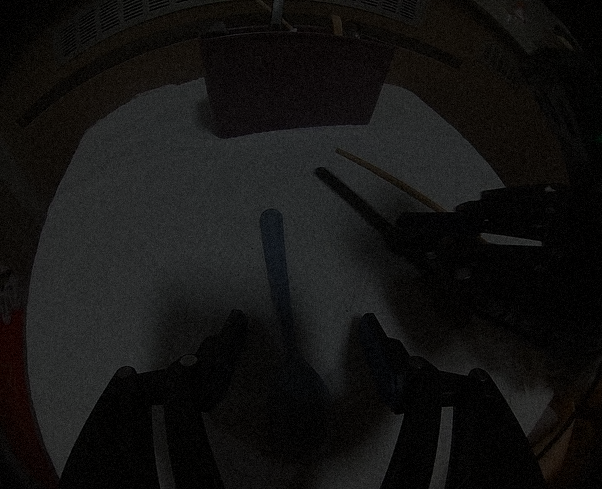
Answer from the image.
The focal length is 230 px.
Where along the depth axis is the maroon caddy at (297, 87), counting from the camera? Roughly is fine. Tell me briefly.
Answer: The maroon caddy at (297, 87) sits 7 inches from the camera.
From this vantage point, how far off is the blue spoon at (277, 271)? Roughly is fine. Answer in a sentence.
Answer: From the viewpoint of this photo, the blue spoon at (277, 271) is 5 inches away.
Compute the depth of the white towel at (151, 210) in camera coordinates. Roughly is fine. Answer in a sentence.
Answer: In this image, the depth of the white towel at (151, 210) is roughly 6 inches.
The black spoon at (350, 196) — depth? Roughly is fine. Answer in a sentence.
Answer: Seen from the camera, the black spoon at (350, 196) lies at a depth of 7 inches.
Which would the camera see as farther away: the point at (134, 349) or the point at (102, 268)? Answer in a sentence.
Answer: Of the point at (134, 349) and the point at (102, 268), the one sitting further away is the point at (102, 268).
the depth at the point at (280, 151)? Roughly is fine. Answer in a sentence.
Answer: From the lens, the point at (280, 151) is about 8 inches away.
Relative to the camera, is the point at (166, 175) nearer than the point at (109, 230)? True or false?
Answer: False
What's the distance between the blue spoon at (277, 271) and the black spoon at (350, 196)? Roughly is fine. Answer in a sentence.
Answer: The real-world distance between the blue spoon at (277, 271) and the black spoon at (350, 196) is approximately 3 inches.
